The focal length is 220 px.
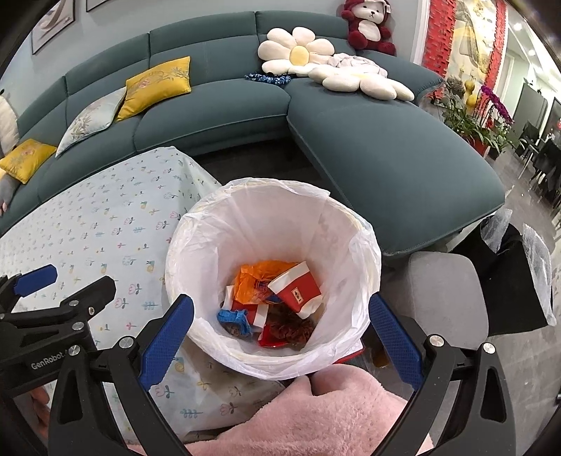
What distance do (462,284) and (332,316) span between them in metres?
0.418

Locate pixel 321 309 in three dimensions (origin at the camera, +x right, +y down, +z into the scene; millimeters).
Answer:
(70, 130, 368)

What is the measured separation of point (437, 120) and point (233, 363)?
108.5cm

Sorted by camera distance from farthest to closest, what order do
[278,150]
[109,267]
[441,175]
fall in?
[278,150] → [441,175] → [109,267]

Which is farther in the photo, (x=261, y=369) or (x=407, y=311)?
(x=407, y=311)

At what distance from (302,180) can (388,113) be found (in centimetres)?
52.5

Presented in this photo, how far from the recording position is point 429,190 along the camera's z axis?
432 mm

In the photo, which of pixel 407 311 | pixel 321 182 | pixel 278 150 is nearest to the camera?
pixel 407 311

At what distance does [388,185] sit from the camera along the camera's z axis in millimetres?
447

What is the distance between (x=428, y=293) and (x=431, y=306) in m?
0.033

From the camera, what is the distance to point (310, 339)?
1.062 ft

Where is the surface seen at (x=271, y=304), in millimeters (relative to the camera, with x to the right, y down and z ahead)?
(-19, 125, 385)

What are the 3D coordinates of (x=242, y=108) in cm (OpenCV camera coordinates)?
(-16.4, -52.7, 77.8)

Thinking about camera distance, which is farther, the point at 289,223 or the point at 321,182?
the point at 321,182

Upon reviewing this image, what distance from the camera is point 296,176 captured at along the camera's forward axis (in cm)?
105.0

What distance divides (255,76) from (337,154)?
74.5 centimetres

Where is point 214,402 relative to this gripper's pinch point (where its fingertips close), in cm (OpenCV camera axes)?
(-7.3, 14.2, 4.6)

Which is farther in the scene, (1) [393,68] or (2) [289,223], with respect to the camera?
(1) [393,68]

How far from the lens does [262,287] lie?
0.387 meters

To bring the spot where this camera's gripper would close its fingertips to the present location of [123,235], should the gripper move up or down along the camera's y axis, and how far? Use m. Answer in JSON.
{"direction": "up", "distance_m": 0.037}

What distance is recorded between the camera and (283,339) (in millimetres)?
347

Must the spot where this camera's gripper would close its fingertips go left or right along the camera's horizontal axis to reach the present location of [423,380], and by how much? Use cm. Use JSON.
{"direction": "right", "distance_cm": 4.5}

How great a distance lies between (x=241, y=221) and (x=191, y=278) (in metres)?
0.125

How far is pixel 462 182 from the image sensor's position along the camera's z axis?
463mm

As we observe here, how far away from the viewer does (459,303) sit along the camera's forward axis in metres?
0.381

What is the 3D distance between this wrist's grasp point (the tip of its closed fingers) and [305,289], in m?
0.254

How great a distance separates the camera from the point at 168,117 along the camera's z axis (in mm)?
715
